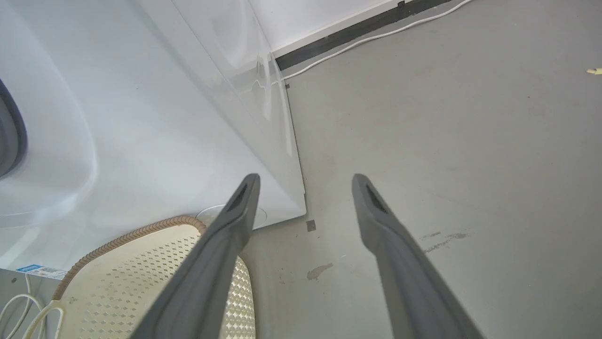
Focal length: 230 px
What is the depth value of the spot at pixel column 125, row 90 in centimeters? Tell me briefly.
18.0cm, roughly.
What's the depth of the spot at pixel column 479, row 245 in this frame in centimeters? Tell me briefly.
The depth is 32.0cm.
I'd like to know which is nearer the camera: the spot at pixel column 461, row 132 or the spot at pixel column 394, row 66. Tell me briefly.
The spot at pixel column 461, row 132, I think.
Please determine how far apart the spot at pixel column 429, row 167 and the spot at pixel column 461, row 132 are. Use centimeters. Tell me briefly.
I'd say 9.6cm.
Does the gap between the lens and the spot at pixel column 429, row 167 exceed 82cm?
no
How far is the spot at pixel column 164, row 278 from me, looking through this camera in centimeters? Tell me briefly.
Somewhere near 44.1cm.
